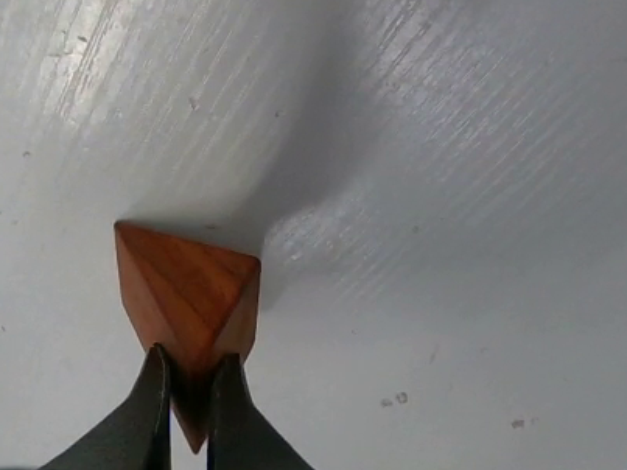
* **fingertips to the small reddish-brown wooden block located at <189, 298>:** 0.017m
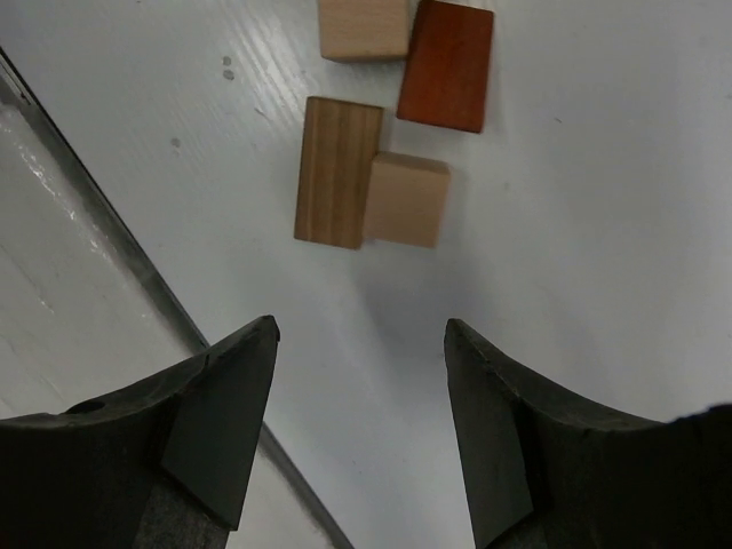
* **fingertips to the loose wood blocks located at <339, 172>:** 0.068m
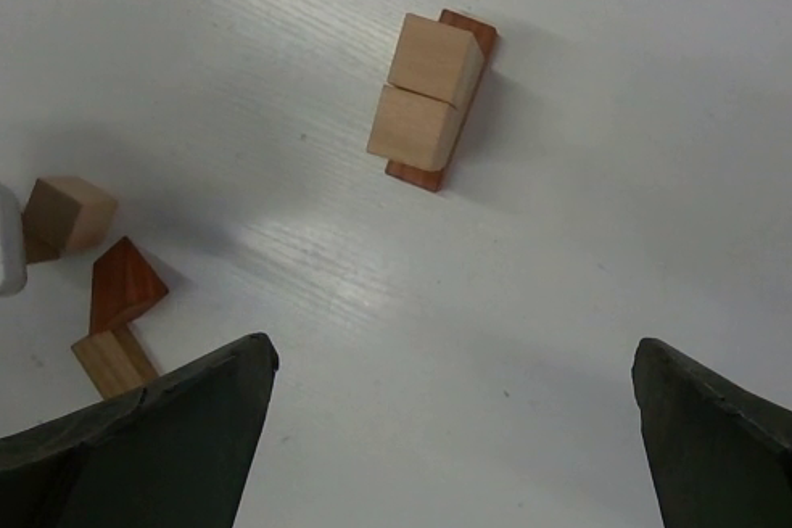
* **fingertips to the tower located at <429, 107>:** 0.148m
